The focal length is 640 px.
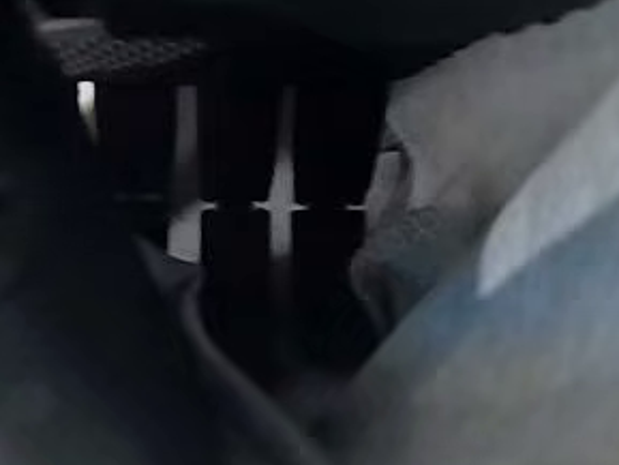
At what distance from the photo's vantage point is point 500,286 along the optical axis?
0.09m

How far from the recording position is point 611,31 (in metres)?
0.11

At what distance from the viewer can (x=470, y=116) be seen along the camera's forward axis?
11.2 cm

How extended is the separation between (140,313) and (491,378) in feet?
0.15

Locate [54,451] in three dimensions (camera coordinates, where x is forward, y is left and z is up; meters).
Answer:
(0.066, 0.028, -0.024)

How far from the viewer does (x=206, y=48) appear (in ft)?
0.26

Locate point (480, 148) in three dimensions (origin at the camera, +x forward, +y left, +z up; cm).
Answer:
(11.2, -2.6, 1.3)

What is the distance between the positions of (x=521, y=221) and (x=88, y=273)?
59 mm

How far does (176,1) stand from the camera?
67 mm

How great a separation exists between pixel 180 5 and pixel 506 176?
63 millimetres

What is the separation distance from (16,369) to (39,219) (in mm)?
16

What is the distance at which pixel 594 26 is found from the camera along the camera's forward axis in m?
0.11

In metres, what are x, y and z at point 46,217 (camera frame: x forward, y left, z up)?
(0.060, 0.025, 0.002)

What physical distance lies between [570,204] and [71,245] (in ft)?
0.21

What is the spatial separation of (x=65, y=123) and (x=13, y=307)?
19 mm

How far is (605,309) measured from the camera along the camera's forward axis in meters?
0.09

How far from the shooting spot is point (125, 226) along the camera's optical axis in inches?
2.79

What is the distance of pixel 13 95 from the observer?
0.188 ft
